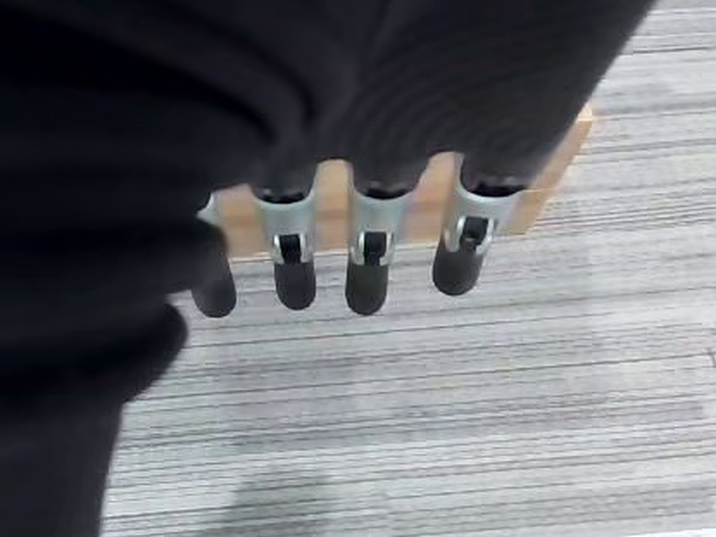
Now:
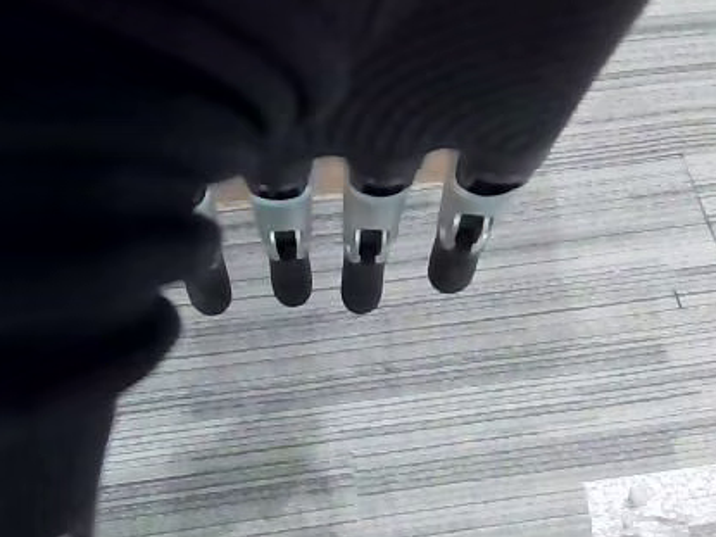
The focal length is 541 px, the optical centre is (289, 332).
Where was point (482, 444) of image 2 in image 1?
[516, 492]
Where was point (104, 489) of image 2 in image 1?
[133, 517]
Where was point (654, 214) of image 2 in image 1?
[686, 275]
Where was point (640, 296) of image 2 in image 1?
[675, 352]
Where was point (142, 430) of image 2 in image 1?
[177, 461]
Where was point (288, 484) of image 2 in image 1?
[321, 521]
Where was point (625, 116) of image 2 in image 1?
[654, 183]
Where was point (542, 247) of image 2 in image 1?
[575, 302]
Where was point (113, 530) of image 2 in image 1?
out of view
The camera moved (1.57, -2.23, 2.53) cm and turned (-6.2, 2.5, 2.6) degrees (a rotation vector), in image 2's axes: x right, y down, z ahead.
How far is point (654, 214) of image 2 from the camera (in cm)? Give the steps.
In image 1: (686, 275)
Lens distortion: small
Without the rotation = (686, 275) rotated by (6.2, -2.5, -2.6) degrees = (654, 200)
Shift in y = 200 − 214 = -14 px
Pixels from centre = 200 − 332 = -132 px
Depth = (focal length × move down − pixels from centre × move ahead) / shift = (541 × (-2.23) − (-132) × 2.53) / (-14) = (-1206.43 − (-333.96)) / (-14) = -872.47 / (-14) = 62.3 cm
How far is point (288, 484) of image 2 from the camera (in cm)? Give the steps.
In image 1: (321, 521)
Lens distortion: small
Without the rotation = (321, 521) rotated by (6.2, -2.5, -2.6) degrees = (304, 456)
Shift in y = 456 − 484 = -28 px
Pixels from centre = 456 − 332 = 124 px
Depth = (focal length × move down − pixels from centre × move ahead) / shift = (541 × (-2.23) − 124 × 2.53) / (-28) = (-1206.43 − 313.72) / (-28) = -1520.15 / (-28) = 54.3 cm
